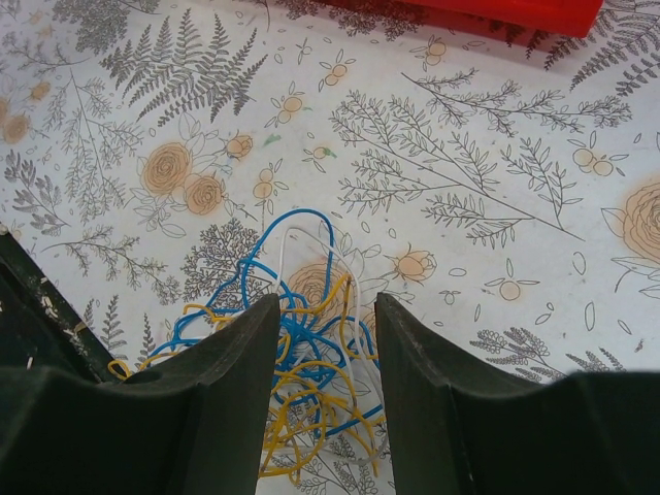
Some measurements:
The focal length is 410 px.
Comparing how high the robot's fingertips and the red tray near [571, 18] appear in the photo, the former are lower.
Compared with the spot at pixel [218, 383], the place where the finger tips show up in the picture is higher.
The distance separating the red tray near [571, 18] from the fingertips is 0.18 meters.
